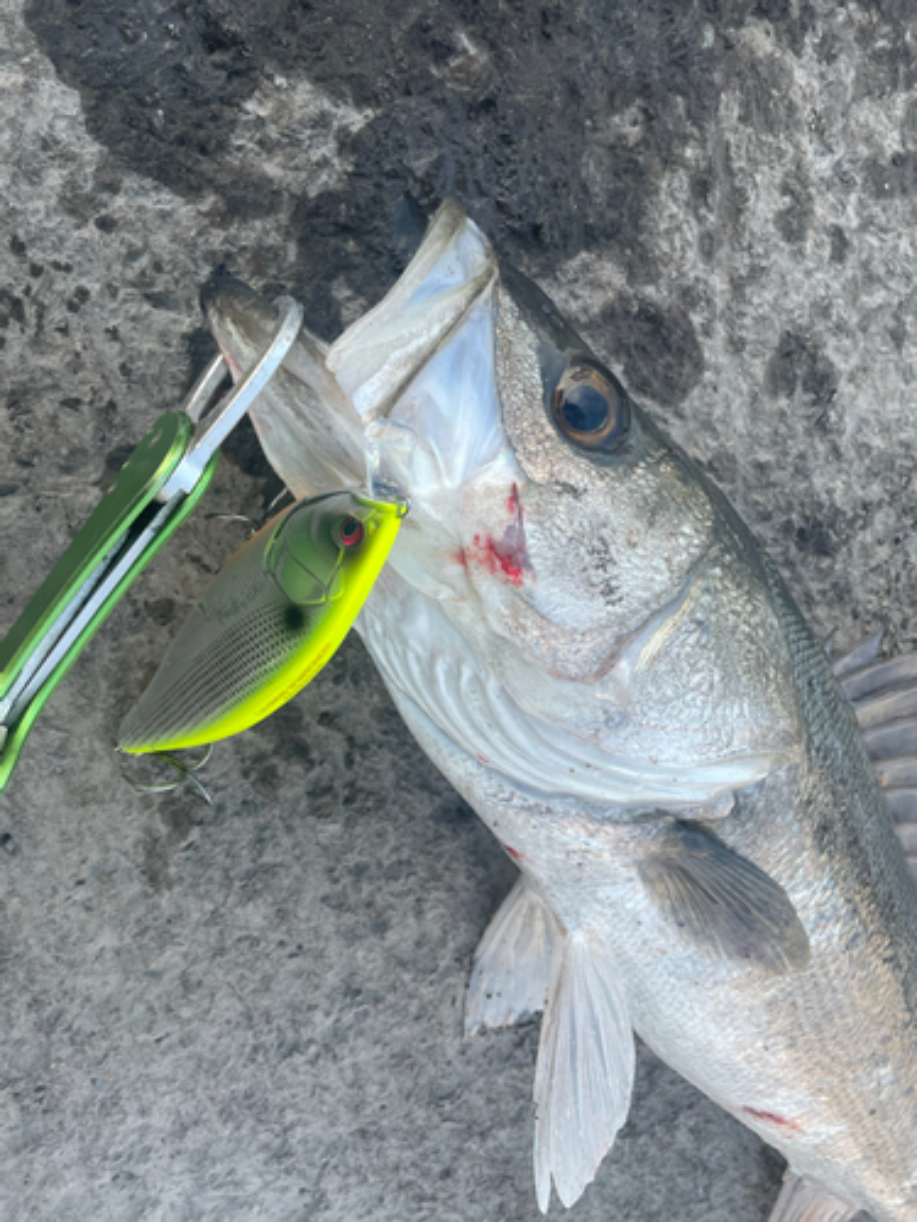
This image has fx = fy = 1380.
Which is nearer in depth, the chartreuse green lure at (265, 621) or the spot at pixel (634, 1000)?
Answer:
The chartreuse green lure at (265, 621)
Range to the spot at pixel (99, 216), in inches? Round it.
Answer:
16 in
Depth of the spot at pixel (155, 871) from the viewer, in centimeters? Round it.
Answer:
44 cm
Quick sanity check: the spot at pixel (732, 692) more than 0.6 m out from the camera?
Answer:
No
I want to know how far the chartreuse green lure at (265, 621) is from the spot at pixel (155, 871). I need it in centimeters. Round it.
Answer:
15 cm
